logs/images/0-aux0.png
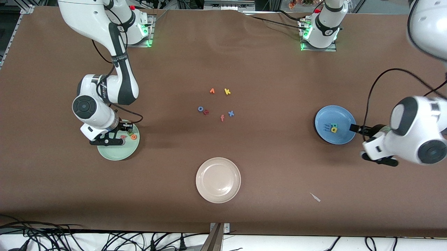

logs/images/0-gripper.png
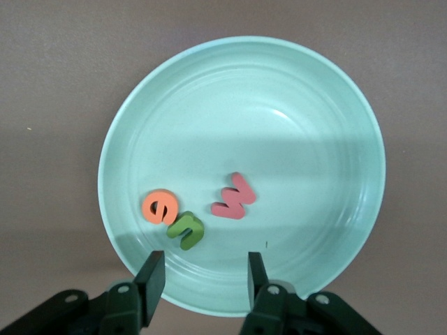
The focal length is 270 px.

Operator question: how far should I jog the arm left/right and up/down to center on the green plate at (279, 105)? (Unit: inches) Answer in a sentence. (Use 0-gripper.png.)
Go 2.0 inches to the right and 4.0 inches up.
